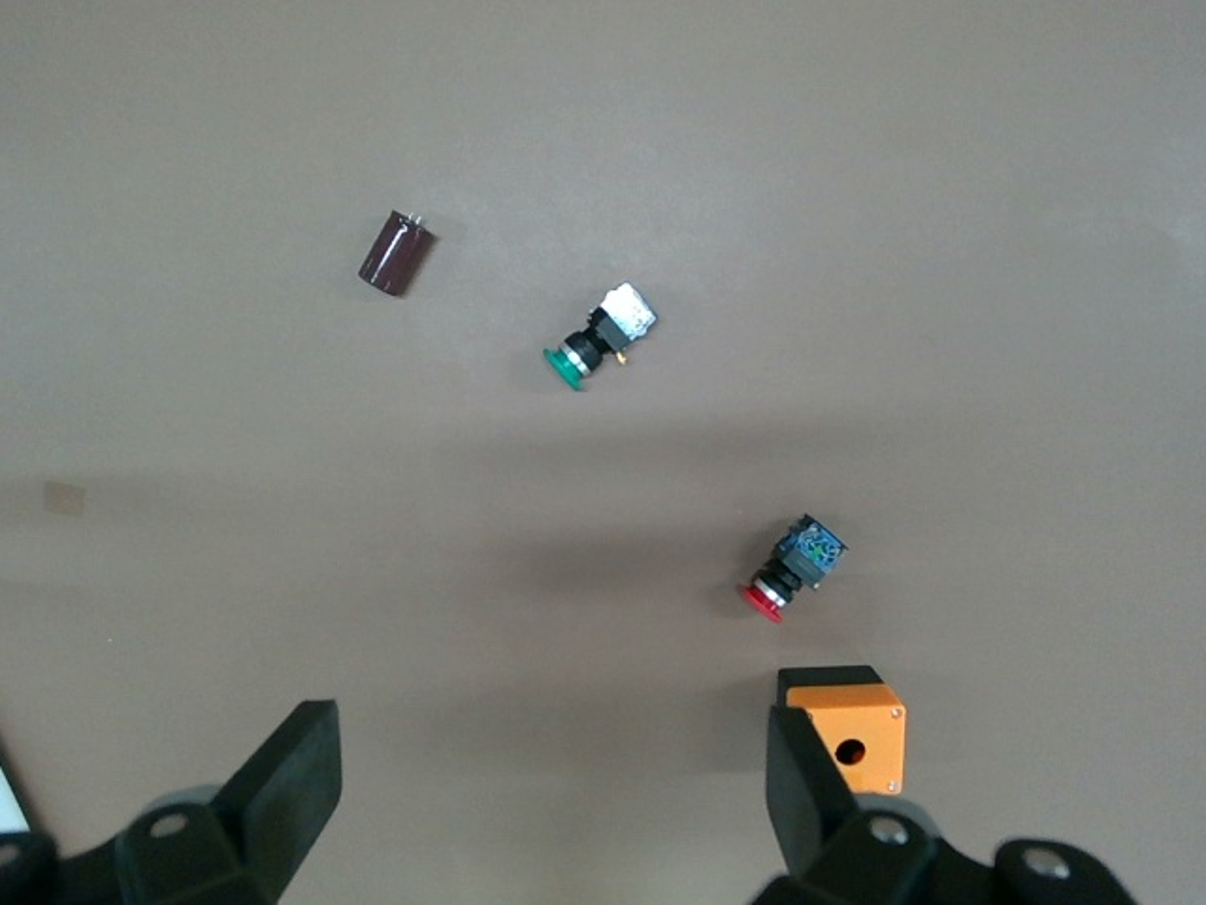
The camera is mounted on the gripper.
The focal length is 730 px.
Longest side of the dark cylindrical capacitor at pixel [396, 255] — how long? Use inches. approximately 2.1 in
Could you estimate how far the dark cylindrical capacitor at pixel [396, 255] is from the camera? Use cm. approximately 49.3 cm
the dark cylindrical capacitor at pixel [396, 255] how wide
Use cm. approximately 3.2 cm
